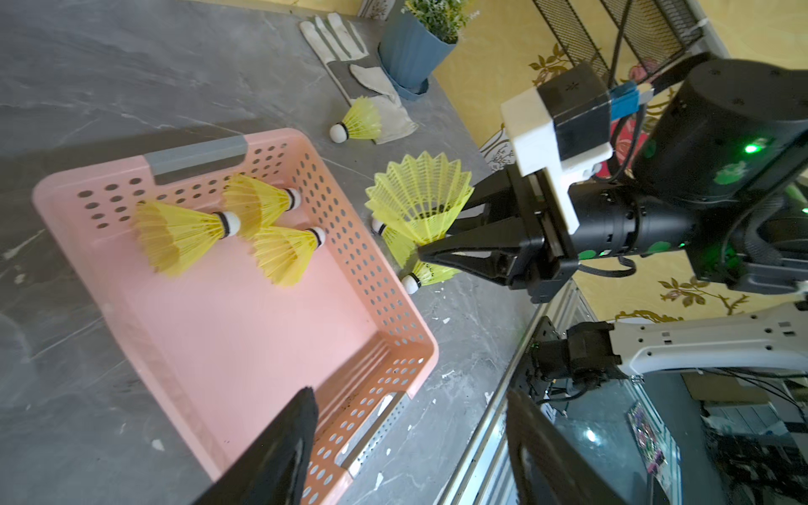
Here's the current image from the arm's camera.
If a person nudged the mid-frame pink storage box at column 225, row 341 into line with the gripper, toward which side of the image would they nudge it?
right
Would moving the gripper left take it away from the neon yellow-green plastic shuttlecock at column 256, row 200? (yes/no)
No
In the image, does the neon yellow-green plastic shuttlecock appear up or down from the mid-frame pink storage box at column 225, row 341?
up
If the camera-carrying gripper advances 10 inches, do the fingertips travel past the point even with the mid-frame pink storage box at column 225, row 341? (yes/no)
Yes
